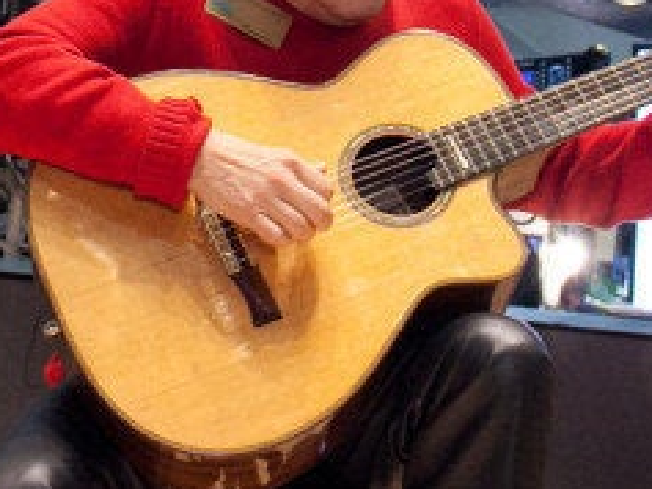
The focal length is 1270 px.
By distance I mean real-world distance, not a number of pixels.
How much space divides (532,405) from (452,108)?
51 cm

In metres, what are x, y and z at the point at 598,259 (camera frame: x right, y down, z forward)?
(0.96, 0.05, 4.52)

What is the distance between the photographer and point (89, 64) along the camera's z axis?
168 centimetres

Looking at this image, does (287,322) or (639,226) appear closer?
(287,322)

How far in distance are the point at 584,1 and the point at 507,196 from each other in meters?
3.33

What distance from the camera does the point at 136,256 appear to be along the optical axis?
1620 millimetres

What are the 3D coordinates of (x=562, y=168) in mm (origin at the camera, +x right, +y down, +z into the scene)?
(377, -121, 2028)

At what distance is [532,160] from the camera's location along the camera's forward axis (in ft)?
6.42

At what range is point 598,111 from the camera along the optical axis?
1.82m

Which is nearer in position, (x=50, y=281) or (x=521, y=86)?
(x=50, y=281)

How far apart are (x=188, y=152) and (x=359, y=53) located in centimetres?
48

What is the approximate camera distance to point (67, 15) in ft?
5.87

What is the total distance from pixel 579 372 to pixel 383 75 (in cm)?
114

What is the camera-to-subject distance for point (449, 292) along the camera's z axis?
165 cm

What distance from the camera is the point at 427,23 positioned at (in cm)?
211

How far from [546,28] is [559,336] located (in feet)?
10.2

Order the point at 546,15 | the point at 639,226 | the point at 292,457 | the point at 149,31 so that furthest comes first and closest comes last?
the point at 546,15 → the point at 639,226 → the point at 149,31 → the point at 292,457

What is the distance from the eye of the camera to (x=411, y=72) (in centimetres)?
186

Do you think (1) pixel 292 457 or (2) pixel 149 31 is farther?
(2) pixel 149 31

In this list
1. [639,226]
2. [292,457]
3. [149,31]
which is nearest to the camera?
[292,457]

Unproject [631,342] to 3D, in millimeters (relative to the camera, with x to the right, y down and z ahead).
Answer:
(658, 209, 2764)

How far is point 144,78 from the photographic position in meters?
1.79

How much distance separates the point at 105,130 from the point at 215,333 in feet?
0.97
